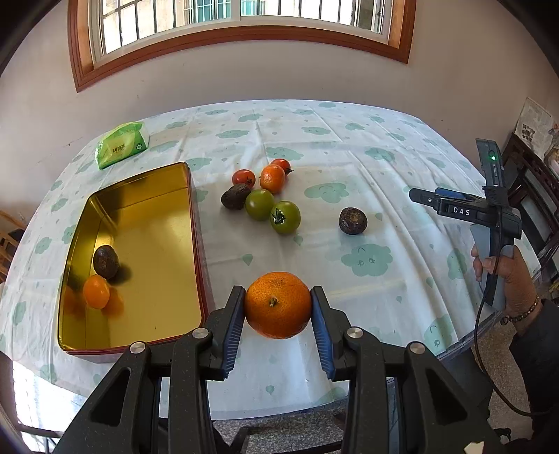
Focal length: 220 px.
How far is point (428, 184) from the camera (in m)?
0.346
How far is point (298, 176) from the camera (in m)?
0.331
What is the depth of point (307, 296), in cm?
10.4
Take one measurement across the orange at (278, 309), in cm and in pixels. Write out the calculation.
Physical size ≈ 3.5 cm
Endpoints: (278, 271), (278, 339)
Apparent size = 339 − 271 = 68 px
